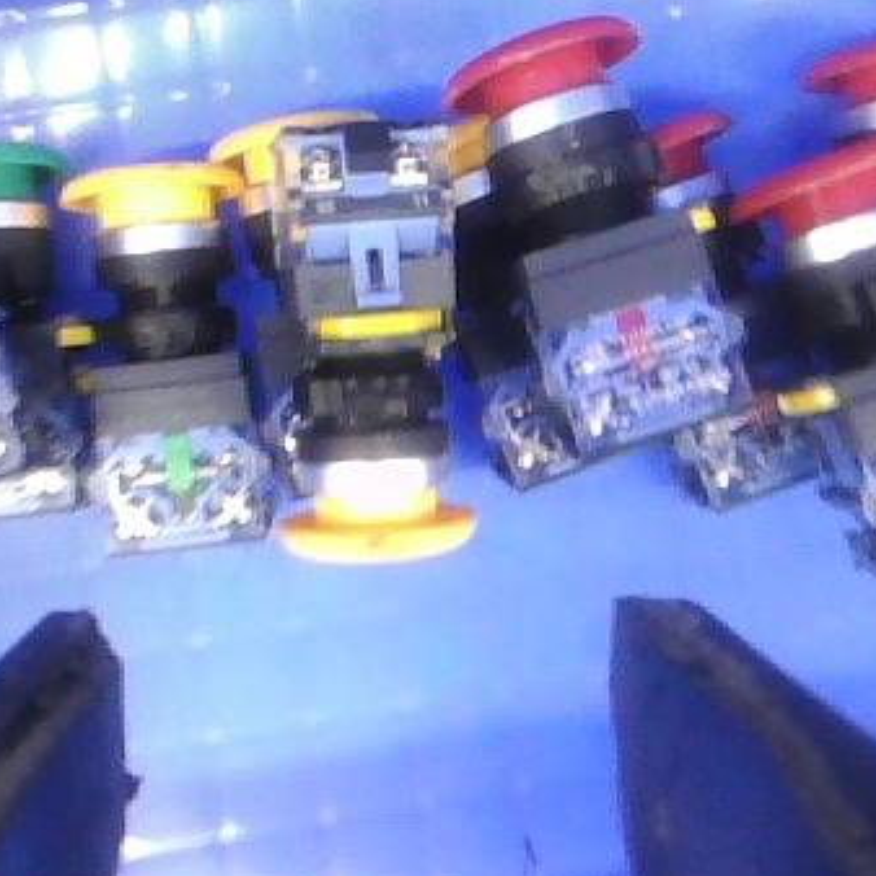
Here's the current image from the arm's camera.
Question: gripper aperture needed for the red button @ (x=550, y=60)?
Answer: approximately 0.5 inches

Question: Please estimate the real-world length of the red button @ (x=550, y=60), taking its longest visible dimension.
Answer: approximately 1.4 inches

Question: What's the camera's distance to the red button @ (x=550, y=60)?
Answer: approximately 9.0 inches

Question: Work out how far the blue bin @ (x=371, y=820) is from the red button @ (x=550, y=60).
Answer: approximately 6.5 inches

